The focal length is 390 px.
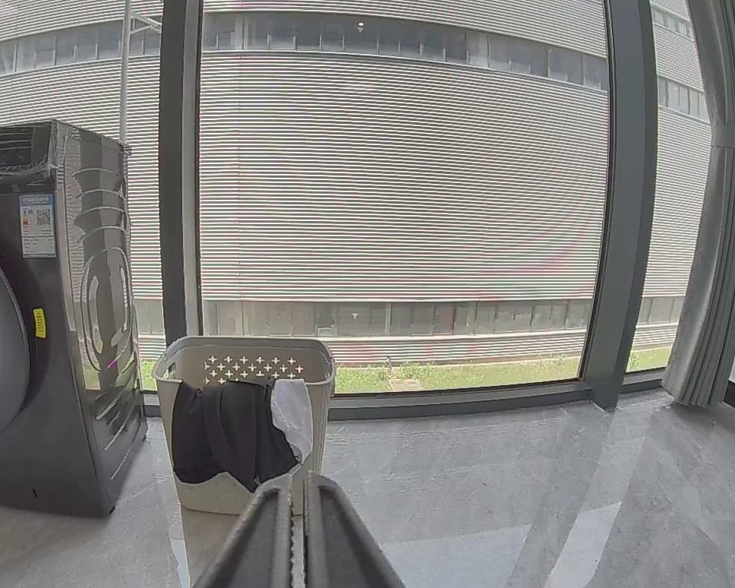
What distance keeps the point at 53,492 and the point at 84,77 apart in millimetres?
1147

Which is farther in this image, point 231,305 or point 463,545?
point 231,305

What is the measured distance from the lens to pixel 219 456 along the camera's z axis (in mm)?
667

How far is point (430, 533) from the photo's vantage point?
818mm

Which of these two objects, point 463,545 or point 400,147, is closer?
point 463,545

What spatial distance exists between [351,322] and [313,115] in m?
0.639

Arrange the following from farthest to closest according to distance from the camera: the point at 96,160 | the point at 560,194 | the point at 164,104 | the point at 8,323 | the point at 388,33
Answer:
1. the point at 560,194
2. the point at 388,33
3. the point at 164,104
4. the point at 96,160
5. the point at 8,323

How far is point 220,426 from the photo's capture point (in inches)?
26.20

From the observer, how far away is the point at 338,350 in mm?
1263

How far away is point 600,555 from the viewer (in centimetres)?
74.2

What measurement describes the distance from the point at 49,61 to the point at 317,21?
0.850 metres

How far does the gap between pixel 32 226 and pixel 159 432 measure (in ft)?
2.516

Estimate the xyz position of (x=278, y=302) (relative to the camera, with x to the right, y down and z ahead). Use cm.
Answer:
(-27.0, 2.8, 118.3)

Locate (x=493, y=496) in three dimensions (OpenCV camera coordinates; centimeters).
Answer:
(33.2, 51.1, 94.7)

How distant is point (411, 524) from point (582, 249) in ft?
3.585

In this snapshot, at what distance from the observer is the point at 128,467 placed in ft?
2.765

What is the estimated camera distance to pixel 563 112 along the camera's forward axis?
123.9 cm

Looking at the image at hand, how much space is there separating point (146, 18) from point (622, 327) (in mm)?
1857

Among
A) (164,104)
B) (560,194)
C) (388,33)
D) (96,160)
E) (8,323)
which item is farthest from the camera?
(560,194)

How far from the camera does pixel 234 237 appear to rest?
1108 mm

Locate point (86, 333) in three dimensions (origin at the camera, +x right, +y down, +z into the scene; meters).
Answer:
(-0.540, 0.085, 0.646)

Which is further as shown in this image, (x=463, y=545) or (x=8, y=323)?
(x=463, y=545)

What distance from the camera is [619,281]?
1333 millimetres
